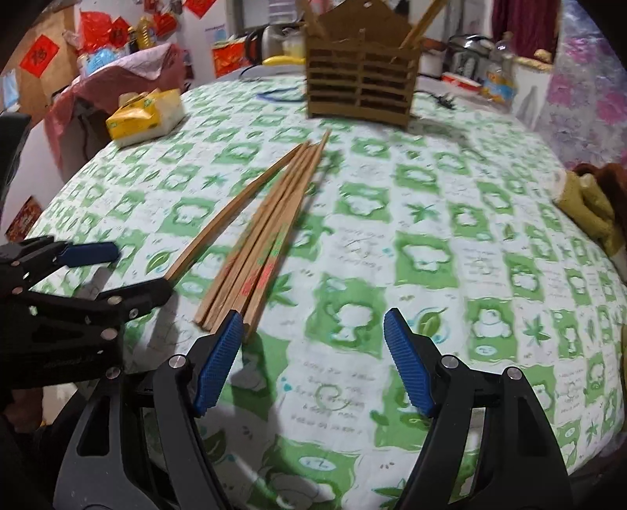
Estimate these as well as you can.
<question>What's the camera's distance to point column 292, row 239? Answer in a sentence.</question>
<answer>The camera is separated from point column 292, row 239 by 16.3 cm.</answer>
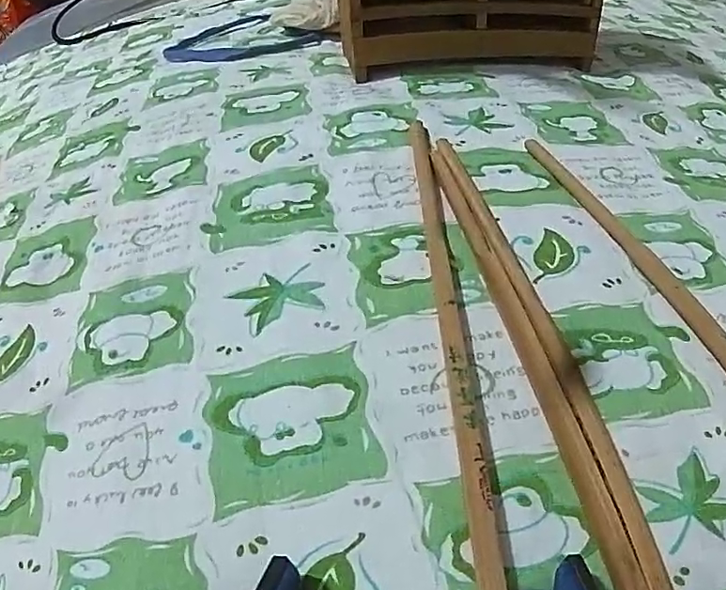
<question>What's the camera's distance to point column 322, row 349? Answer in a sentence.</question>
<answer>The camera is separated from point column 322, row 349 by 16.3 cm.</answer>
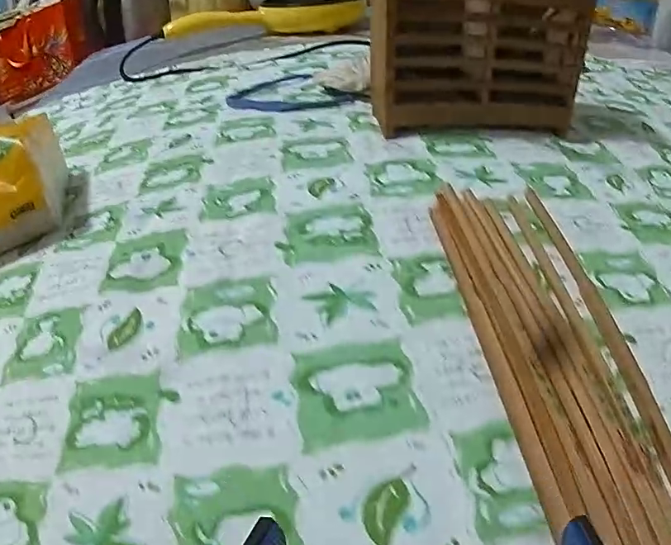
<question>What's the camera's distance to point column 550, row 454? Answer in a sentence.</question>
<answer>The camera is separated from point column 550, row 454 by 14.7 cm.</answer>
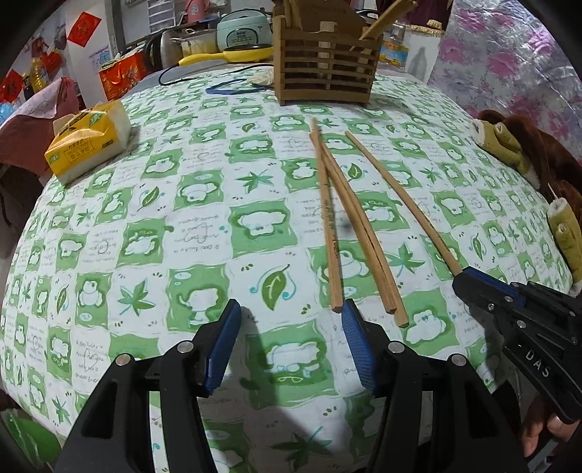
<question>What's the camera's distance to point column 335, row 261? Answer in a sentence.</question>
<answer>The camera is separated from point column 335, row 261 by 14.2 cm.</answer>
